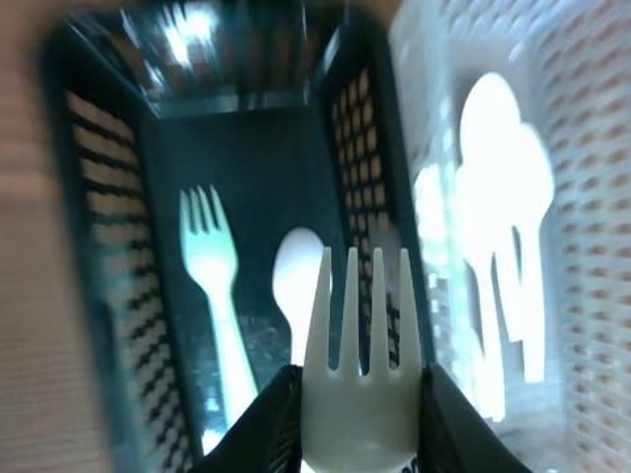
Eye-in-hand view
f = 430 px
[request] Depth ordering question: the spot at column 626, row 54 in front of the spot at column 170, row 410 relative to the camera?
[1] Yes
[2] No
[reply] [2]
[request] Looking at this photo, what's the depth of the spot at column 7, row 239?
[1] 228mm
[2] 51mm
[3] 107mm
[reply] [1]
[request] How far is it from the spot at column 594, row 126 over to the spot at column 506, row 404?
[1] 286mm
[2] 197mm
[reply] [2]
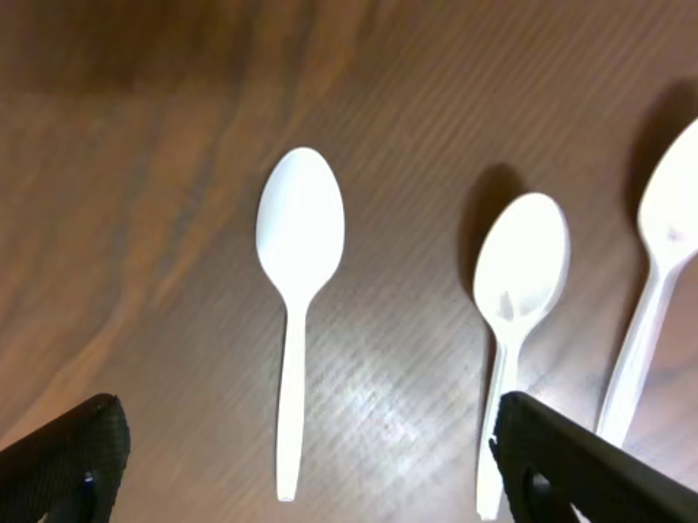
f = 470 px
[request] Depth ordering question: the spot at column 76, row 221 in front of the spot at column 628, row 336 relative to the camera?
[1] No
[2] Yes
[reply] [2]
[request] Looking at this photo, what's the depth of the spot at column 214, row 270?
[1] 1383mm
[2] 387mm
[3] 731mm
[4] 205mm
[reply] [4]
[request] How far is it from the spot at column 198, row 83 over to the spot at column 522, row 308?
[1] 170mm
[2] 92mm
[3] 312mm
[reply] [1]
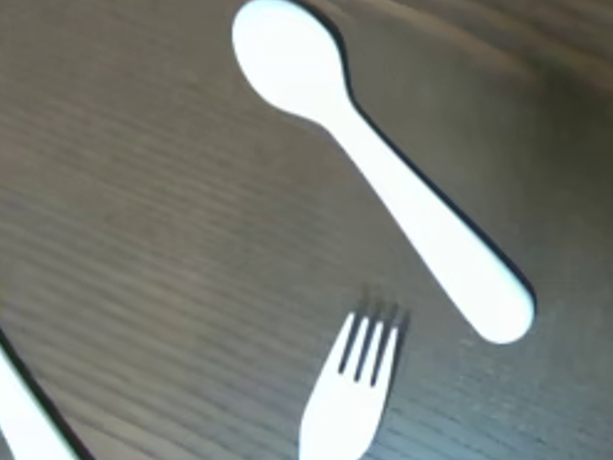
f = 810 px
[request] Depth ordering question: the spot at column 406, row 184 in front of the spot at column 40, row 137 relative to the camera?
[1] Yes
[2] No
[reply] [1]
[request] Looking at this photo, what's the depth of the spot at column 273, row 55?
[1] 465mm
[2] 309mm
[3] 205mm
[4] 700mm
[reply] [2]
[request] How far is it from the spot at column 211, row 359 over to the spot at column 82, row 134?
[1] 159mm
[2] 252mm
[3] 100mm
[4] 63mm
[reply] [3]
